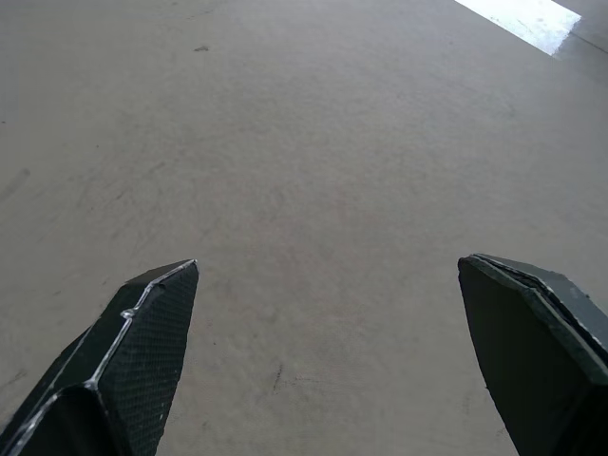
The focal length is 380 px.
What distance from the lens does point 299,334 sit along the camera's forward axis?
14.7cm

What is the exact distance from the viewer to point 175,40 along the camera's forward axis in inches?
9.43

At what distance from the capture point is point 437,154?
0.192 meters

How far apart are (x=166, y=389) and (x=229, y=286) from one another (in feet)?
0.259

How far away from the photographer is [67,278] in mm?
159

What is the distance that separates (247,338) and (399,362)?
5.9cm

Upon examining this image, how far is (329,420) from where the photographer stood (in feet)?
0.434

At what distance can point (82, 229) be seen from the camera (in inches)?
6.73

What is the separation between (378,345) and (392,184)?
0.257 feet

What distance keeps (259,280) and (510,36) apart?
225 millimetres

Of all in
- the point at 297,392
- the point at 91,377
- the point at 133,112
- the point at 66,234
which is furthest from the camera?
the point at 133,112

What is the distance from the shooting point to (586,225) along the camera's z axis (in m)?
0.170

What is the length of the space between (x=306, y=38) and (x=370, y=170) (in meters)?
0.113

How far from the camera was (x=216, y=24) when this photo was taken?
9.79 inches

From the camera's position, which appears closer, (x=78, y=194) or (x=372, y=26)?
(x=78, y=194)

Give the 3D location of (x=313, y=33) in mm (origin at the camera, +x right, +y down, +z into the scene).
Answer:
(9, -128, 244)

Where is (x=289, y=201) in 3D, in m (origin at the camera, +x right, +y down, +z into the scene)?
(-0.005, -0.013, 0.179)

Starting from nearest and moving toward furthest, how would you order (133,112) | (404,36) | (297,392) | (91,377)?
(91,377)
(297,392)
(133,112)
(404,36)

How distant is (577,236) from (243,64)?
201mm

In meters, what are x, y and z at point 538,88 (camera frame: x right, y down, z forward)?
(0.138, -0.081, 0.214)

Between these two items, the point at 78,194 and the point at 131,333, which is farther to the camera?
the point at 78,194

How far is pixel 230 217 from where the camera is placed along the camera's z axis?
0.175 meters

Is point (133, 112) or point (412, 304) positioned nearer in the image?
point (412, 304)
